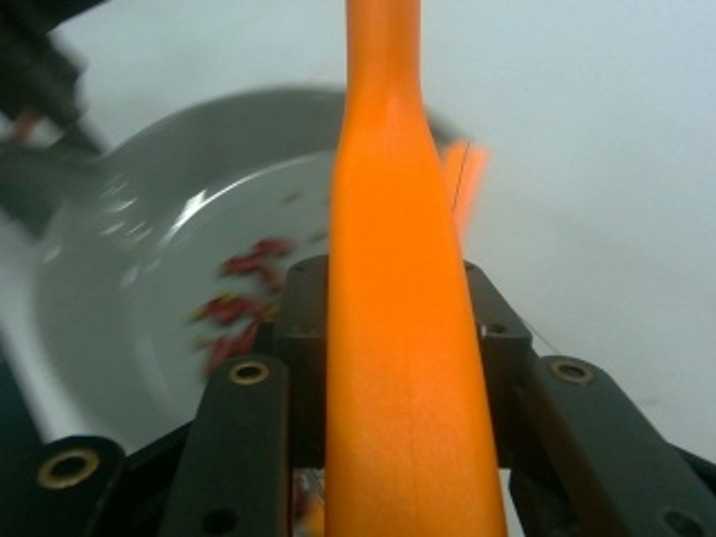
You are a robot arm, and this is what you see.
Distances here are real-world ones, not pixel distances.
What distance separates point (665, 238) from point (502, 236)?
Answer:
5.9 cm
I'd like the distance from the camera to point (683, 157).
Answer:
21.1 cm
What is the distance between the camera and point (710, 410)?
Answer:
15.0 cm
Out of point (426, 173) and point (665, 238), which one is the farther away?
Answer:
point (665, 238)
Point (502, 236) or point (491, 482): which one is farther away from the camera?
Answer:
point (502, 236)
Estimate the distance between the camera and point (571, 175).
Answer:
21.5 cm
